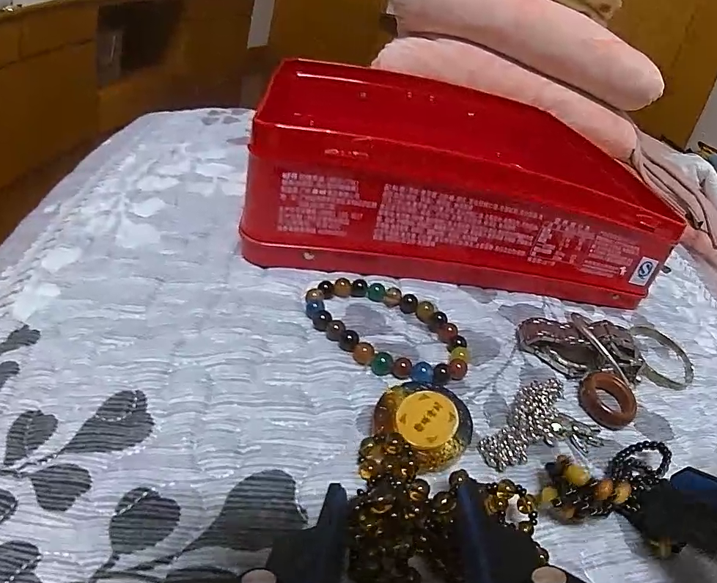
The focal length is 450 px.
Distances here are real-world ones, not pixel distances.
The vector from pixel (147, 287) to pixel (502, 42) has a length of 94.3 centimeters.
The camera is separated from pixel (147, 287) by 18.7 centimeters.
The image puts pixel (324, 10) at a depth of 331.6 centimeters.
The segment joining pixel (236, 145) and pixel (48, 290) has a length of 20.6 centimeters.
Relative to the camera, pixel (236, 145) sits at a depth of 34.2 centimeters.
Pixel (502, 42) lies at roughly 84.6 centimeters from the camera.
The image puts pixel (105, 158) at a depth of 29.7 centimeters.
